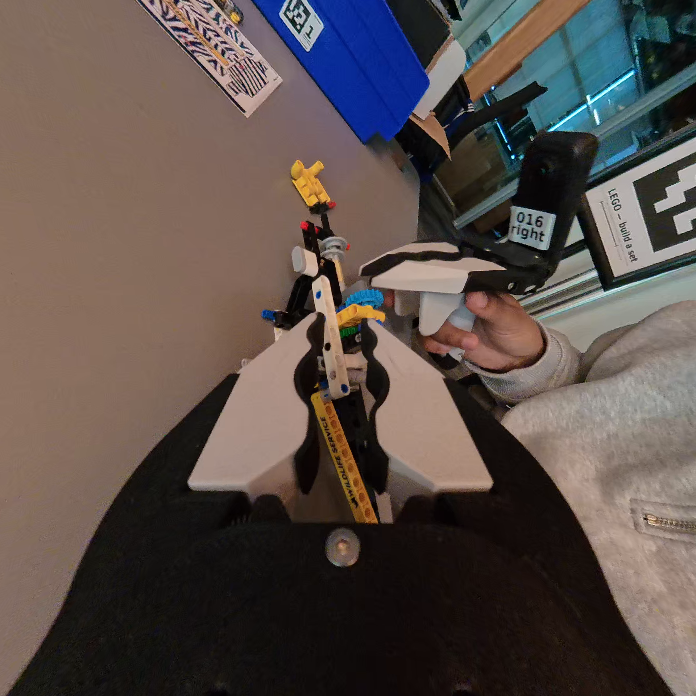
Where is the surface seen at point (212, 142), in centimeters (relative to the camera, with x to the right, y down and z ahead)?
(-9.2, -14.0, 19.9)

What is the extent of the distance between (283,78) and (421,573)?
41.1cm

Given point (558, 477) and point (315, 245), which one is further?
point (558, 477)

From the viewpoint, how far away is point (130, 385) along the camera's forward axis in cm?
11.8

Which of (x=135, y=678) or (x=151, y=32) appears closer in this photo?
(x=135, y=678)

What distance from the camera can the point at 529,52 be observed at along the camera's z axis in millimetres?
1939

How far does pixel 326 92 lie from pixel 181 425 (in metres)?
0.443

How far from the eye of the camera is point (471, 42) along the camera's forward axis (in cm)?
453.4

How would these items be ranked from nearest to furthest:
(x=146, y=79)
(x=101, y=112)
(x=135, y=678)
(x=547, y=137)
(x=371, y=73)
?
(x=135, y=678) < (x=101, y=112) < (x=146, y=79) < (x=547, y=137) < (x=371, y=73)

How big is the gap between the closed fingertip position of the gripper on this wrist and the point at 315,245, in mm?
56

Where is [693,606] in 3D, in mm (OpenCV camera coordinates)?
(216, 162, 183)

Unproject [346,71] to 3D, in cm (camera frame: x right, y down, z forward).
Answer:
(-0.1, -32.3, 34.2)

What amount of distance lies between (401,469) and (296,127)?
33.5cm

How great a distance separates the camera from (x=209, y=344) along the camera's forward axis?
148mm

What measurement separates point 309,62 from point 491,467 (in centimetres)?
46.1

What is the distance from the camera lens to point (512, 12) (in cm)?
428.1

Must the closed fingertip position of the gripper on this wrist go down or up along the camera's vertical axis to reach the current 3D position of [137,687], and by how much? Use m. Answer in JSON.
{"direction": "down", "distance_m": 0.057}

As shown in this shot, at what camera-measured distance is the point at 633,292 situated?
7.509 ft

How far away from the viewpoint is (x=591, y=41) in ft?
14.131

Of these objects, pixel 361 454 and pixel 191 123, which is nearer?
pixel 361 454

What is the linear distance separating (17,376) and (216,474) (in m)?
0.088

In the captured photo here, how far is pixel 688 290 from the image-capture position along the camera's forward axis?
202.9 cm

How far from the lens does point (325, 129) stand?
332mm

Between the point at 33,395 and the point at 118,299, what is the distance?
0.047m

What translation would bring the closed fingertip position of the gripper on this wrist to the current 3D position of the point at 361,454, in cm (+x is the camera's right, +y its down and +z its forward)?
(0.8, 7.4, 1.1)

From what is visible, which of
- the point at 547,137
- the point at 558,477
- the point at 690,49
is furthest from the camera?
the point at 690,49

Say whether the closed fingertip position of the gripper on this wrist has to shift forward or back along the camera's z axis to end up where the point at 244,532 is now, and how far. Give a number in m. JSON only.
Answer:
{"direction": "back", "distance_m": 0.101}
